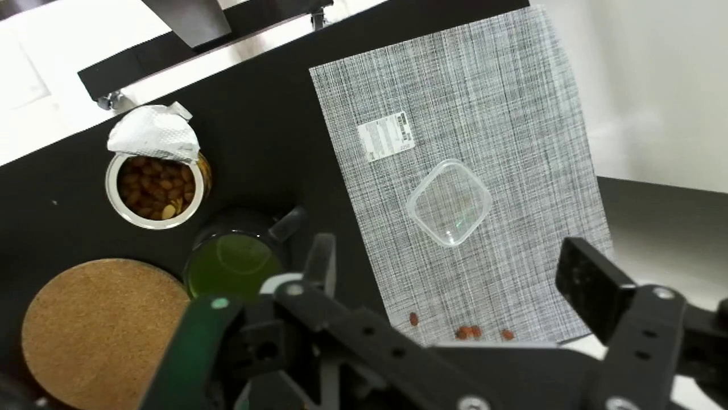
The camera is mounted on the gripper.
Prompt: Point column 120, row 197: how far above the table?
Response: roughly 2.1 inches

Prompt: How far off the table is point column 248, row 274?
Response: roughly 4.3 inches

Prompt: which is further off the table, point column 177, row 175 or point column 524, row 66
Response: point column 177, row 175

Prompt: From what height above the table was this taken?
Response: roughly 19.4 inches

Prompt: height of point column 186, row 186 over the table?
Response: roughly 1.5 inches

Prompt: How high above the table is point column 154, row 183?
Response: roughly 1.3 inches

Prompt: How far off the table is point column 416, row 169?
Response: roughly 0.0 inches

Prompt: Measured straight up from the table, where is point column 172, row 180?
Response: roughly 1.4 inches

